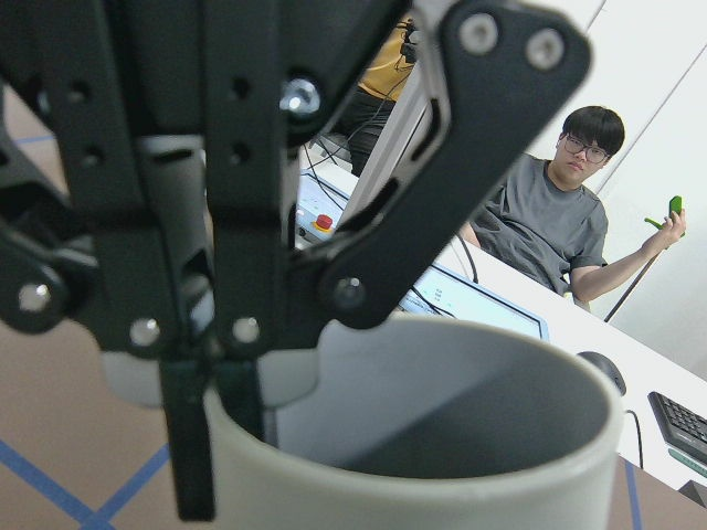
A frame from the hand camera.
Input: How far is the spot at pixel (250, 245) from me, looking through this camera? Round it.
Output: ~4 in
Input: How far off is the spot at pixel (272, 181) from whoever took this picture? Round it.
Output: ~3 in
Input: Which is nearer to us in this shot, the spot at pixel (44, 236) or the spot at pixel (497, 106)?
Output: the spot at pixel (497, 106)
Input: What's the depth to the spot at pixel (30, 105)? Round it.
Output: ~3 in
